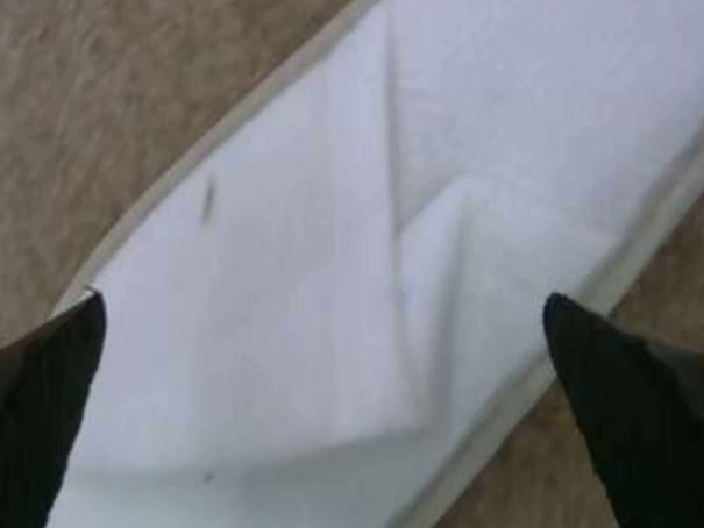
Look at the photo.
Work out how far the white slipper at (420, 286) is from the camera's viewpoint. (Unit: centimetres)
15.0
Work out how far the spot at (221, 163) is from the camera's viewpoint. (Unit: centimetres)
16.7
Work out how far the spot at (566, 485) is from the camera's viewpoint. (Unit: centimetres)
14.3
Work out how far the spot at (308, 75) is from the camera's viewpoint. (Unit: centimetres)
16.6
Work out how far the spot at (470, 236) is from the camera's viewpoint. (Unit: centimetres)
15.1
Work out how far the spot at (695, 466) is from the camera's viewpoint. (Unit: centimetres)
8.7
